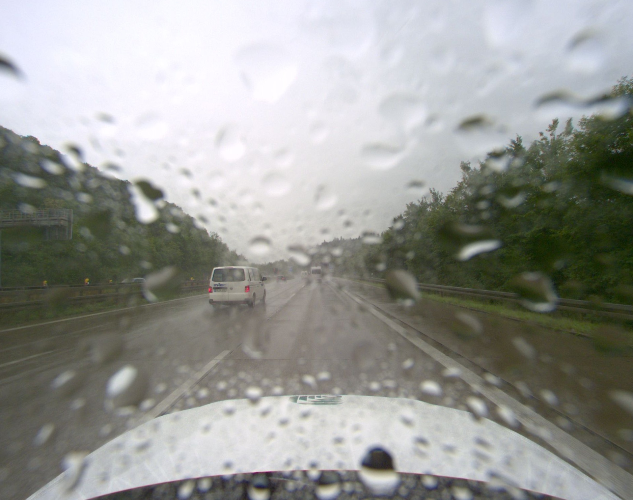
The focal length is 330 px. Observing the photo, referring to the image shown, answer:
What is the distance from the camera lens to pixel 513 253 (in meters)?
17.3

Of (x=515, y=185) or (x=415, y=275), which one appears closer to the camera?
(x=515, y=185)

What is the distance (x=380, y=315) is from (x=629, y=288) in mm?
7861

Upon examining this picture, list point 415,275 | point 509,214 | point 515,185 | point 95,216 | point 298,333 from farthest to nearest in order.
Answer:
point 95,216 > point 415,275 > point 509,214 > point 515,185 > point 298,333

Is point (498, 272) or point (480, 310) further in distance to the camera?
point (498, 272)

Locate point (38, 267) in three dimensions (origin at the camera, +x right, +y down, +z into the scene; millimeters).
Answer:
(-36492, 2256, 42065)

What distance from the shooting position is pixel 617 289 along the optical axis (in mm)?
10684

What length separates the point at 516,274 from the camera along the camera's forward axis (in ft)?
57.3

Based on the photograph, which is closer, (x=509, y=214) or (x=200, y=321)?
(x=200, y=321)

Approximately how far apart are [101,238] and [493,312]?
6648 centimetres

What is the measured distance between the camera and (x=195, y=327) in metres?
12.5

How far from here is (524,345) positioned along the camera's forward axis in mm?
6302

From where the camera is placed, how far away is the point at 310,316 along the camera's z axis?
36.8 ft

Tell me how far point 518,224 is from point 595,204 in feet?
12.3

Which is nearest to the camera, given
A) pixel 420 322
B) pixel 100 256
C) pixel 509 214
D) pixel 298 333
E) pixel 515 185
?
pixel 298 333

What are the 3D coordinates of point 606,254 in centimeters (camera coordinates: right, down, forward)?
(1092, 20, 1258)

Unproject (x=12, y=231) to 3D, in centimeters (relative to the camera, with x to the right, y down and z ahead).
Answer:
(-3793, -215, 4028)

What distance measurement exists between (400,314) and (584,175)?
9610 millimetres

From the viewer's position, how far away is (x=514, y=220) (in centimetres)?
1878

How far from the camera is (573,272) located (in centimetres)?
1351

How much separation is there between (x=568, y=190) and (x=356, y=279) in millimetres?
41768

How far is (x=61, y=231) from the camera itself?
115 ft

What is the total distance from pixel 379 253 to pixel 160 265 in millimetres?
51136
